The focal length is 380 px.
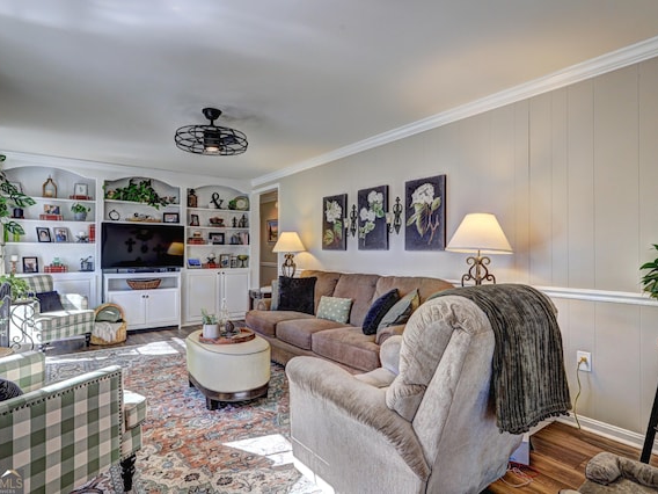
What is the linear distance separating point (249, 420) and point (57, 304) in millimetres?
3465

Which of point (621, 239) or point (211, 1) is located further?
point (621, 239)

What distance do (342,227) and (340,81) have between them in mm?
2133

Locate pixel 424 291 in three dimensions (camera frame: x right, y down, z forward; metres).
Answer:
(0.83, 0.39, 3.33)

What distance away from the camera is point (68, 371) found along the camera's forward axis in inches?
147

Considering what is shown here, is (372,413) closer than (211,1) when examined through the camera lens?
Yes

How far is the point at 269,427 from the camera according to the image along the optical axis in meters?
2.60

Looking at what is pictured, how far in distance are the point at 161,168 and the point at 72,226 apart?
1502 millimetres

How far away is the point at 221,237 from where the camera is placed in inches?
267

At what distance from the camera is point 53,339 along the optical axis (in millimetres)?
4233

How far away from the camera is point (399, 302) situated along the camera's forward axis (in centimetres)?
321

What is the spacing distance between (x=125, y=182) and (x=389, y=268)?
4399 millimetres

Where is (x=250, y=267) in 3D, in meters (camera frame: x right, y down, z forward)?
(-1.41, 0.36, 6.81)

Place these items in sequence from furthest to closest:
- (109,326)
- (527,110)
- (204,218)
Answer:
(204,218) > (109,326) > (527,110)

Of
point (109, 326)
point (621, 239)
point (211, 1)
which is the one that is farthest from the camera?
point (109, 326)

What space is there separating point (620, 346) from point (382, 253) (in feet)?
7.25

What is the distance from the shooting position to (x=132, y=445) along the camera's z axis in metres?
1.82

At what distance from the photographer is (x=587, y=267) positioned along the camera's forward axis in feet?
8.60

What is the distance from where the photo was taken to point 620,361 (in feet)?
8.11

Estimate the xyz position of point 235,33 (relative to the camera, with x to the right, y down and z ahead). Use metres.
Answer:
(-0.53, -1.22, 2.16)

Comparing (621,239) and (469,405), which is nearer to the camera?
(469,405)

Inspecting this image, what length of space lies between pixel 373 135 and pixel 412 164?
59 centimetres

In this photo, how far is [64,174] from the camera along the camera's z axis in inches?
212
